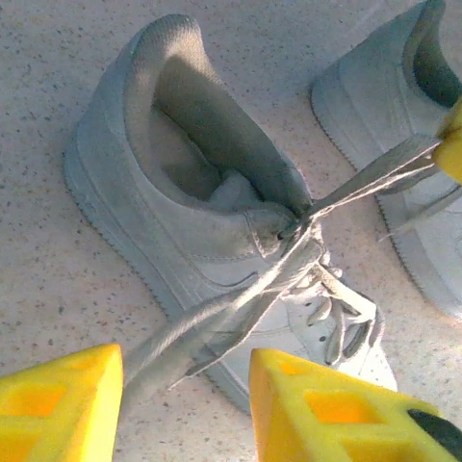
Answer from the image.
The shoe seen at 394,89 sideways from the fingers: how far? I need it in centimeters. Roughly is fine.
16 centimetres to the right
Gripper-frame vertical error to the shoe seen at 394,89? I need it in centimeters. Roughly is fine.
4 centimetres up
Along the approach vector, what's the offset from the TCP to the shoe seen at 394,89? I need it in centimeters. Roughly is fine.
25 centimetres
